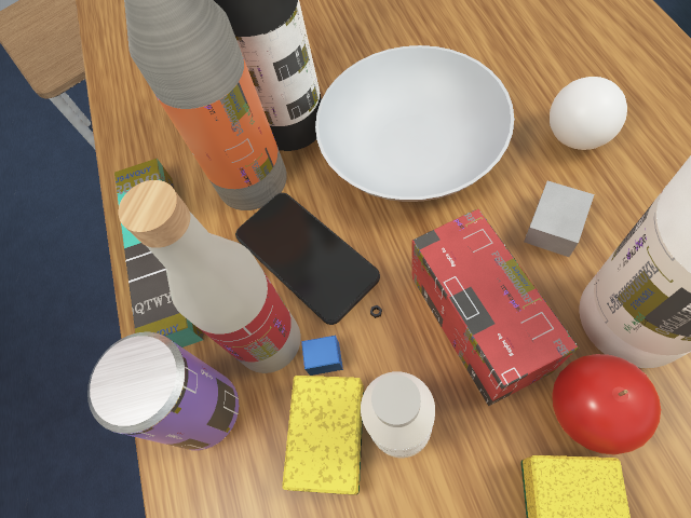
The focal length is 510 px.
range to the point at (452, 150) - 20.3 in
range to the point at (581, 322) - 16.9 in
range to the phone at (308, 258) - 18.8 in
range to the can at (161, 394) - 12.6 in
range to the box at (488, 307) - 14.4 in
